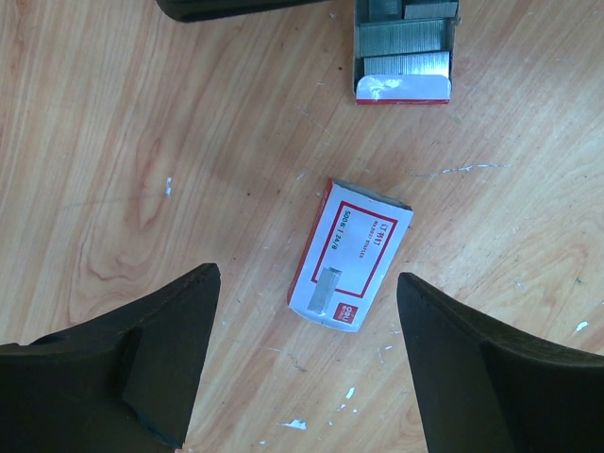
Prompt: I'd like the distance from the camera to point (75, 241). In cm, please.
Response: 20.0 cm

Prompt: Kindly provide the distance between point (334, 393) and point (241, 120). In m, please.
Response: 0.159 m

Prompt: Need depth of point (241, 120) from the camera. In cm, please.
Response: 16.9 cm

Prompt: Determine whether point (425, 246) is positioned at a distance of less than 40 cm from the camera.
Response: yes

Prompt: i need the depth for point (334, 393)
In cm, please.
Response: 21.5 cm

